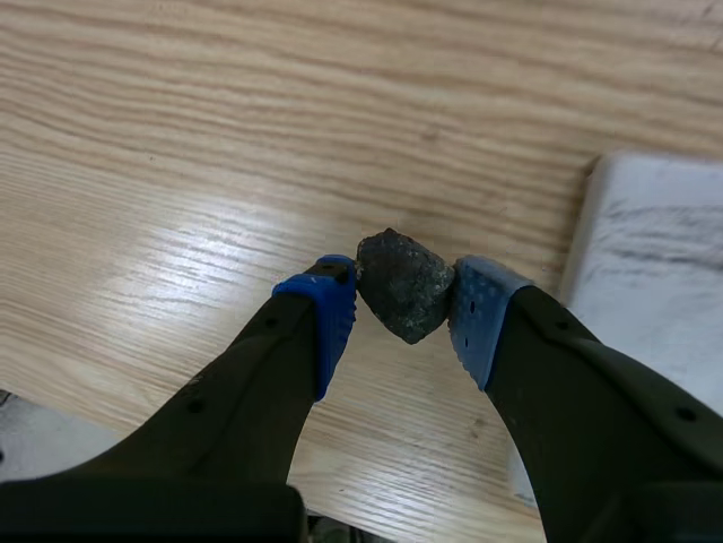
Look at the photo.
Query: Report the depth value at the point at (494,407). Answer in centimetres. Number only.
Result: 13
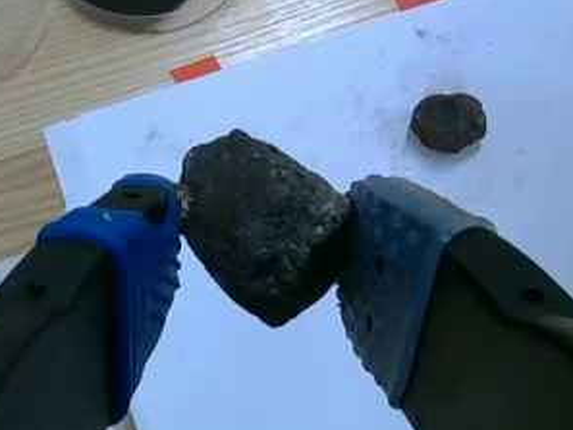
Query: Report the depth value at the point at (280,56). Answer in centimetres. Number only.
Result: 32
